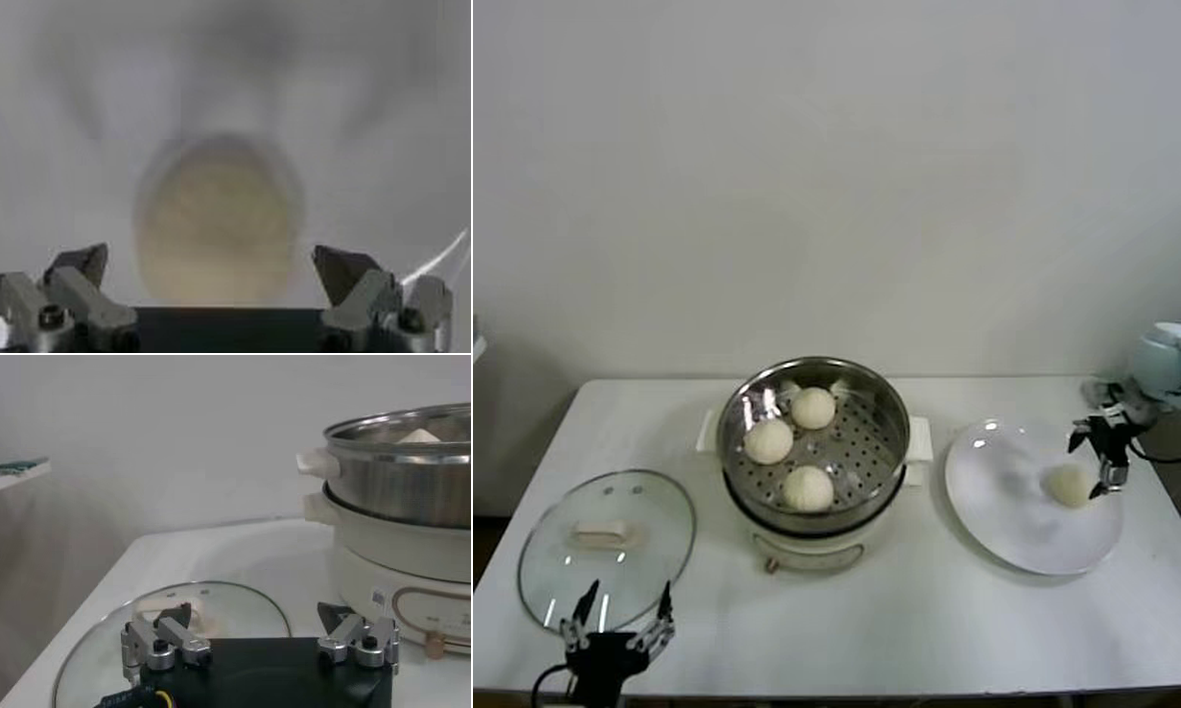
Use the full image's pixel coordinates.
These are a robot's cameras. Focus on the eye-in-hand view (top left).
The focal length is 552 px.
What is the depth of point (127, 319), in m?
0.150
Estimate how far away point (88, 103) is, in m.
0.290
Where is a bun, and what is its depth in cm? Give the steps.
Location: (218, 221)
Edges: (138, 226), (294, 226)
Size in pixels = 294 - 138 = 156 px
Real size: about 8.3 cm
Depth = focal length * real size / size in pixels = 552 * 8.3 / 156 = 29.4 cm
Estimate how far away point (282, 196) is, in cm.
29.4
